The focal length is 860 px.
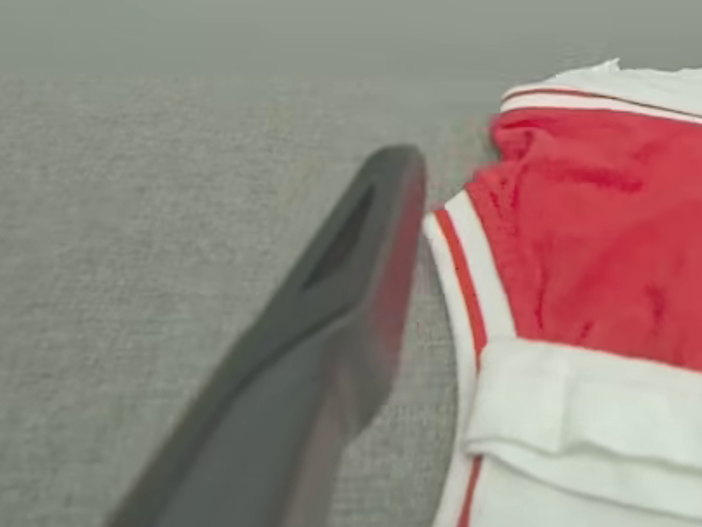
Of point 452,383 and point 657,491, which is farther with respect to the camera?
point 452,383

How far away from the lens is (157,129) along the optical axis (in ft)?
0.983

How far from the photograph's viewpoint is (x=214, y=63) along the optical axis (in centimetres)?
62.3

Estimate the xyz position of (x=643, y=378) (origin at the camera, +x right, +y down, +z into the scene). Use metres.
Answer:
(0.064, 0.027, 0.187)

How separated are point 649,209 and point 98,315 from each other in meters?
0.144

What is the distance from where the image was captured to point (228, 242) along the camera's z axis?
24.9cm

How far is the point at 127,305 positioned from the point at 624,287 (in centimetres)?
12.2

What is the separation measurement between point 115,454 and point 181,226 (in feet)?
0.240

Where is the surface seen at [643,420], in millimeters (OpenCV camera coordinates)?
(62, 35, 181)

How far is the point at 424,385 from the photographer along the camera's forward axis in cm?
20.6

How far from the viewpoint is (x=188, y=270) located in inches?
9.52

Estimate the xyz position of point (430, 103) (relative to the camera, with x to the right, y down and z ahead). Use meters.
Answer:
(0.027, -0.056, 0.309)

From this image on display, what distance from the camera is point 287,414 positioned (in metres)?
0.077

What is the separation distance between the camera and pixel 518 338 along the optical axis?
209 mm

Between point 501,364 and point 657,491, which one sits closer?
point 657,491

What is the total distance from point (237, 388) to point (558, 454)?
11.9 centimetres

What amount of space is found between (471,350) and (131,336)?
79 millimetres

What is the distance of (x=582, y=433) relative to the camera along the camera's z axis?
0.183 meters

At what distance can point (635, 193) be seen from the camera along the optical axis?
0.245 meters
